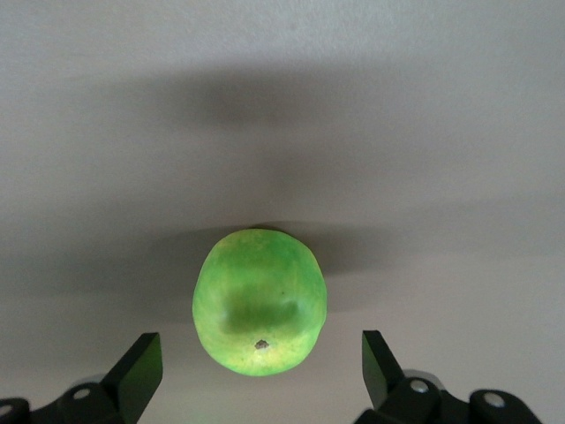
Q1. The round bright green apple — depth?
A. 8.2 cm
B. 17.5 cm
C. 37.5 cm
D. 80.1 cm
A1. B

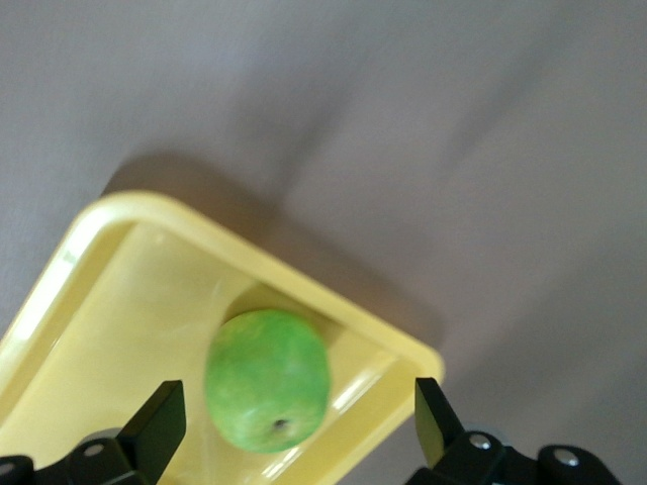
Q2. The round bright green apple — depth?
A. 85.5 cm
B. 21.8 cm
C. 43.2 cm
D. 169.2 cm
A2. B

